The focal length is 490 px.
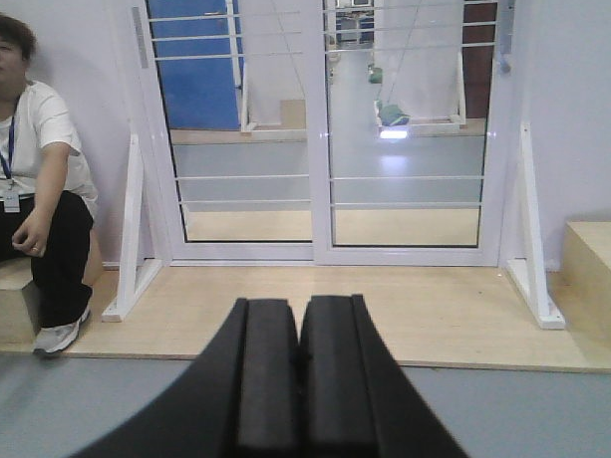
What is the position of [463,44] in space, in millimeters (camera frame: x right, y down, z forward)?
(514, -602, 1596)

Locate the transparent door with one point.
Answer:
[409,118]

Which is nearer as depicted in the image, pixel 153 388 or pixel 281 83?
pixel 153 388

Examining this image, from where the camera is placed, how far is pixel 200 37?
171.1cm

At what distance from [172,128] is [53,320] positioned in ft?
2.604

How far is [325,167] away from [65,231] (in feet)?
3.043

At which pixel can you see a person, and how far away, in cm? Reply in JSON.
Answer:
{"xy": [40, 187], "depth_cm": 152.1}

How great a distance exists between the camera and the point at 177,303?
1791 mm

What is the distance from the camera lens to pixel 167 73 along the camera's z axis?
5.893 ft

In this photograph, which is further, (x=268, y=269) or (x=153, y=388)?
(x=268, y=269)

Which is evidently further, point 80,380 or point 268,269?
point 268,269

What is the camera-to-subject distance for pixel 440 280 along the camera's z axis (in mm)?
1829

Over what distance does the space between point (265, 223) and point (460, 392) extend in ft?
3.220

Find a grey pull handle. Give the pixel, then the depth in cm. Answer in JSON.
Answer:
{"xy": [505, 56], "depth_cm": 159.4}

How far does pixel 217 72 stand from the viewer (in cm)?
177.7

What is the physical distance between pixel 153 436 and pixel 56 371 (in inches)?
66.39

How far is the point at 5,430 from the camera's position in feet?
4.314

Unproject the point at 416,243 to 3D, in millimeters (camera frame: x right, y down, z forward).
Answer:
(429, 55, 1933)

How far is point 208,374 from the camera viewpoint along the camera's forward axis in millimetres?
89

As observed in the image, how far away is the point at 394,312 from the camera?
1662 mm
